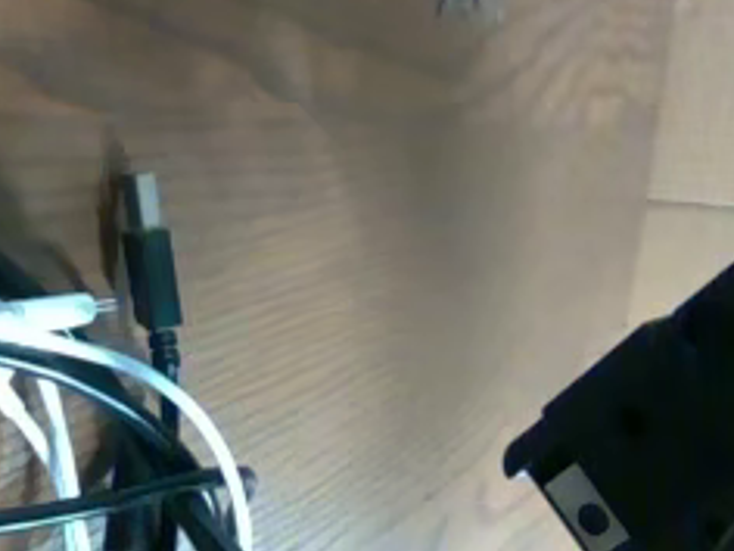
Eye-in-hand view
How far is the spot at (461, 63) from me, looking through this camera? 16.4 inches
What's the camera depth reading for the spot at (225, 66)? 9.9 inches
the depth at the spot at (66, 20)? 7.6 inches
Measure how far the spot at (244, 219) and the spot at (318, 415) are from each other. 3.5 inches
Depth of the spot at (60, 17) from the viewer? 7.5 inches
Tell me how far into the scene the spot at (356, 312) sits, measured from the camera. 13.9 inches
